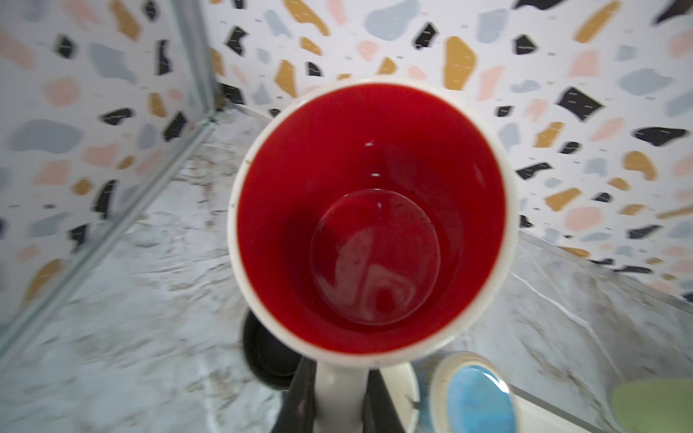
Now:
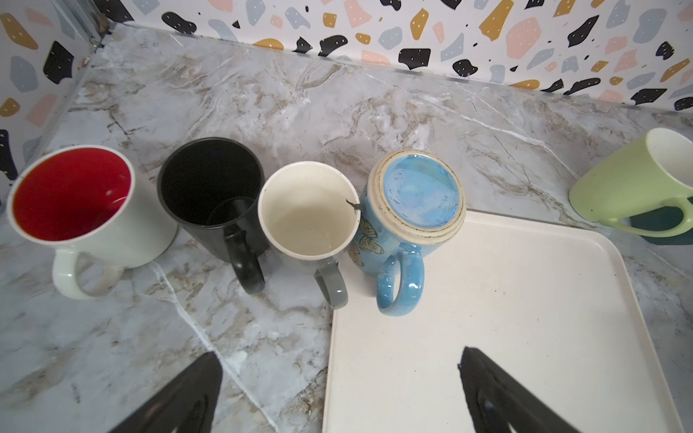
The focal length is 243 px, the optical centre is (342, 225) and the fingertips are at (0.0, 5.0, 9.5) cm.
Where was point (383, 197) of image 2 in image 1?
[445, 416]
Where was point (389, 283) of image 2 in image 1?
out of view
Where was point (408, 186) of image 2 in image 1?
[474, 418]
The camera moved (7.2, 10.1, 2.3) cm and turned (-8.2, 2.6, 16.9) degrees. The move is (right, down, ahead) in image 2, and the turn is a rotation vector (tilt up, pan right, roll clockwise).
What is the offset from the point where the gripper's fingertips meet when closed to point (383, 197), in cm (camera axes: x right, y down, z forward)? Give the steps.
Match in image 1: (445, 416)
Lens distortion: small, but non-square pixels can throw off triangulation
Estimated depth ≈ 18.4 cm
Right of the camera = (x - centre x) * depth / focal length = (383 - 342) * 18.4 / 243 = 3.1 cm
Down from the camera = (y - centre y) * depth / focal length = (197 - 225) * 18.4 / 243 = -2.1 cm
Offset = (right, down, depth) - fingertips = (3.1, -2.1, 18.4) - (0.0, 5.0, 9.5) = (3.1, -7.1, 8.9) cm
If I closed now, would that point be between the fingertips? no
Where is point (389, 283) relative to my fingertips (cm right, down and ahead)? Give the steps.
Match in image 1: out of view, so can't triangulate
Estimated depth ≈ 24.8 cm
Right of the camera ≈ 4.8 cm
Down from the camera ≈ 5.5 cm
Offset = (right, down, depth) - fingertips = (4.8, 5.5, 24.8) - (0.0, 5.0, 9.5) = (4.8, 0.5, 15.3) cm
If I closed now, would that point be between the fingertips? no
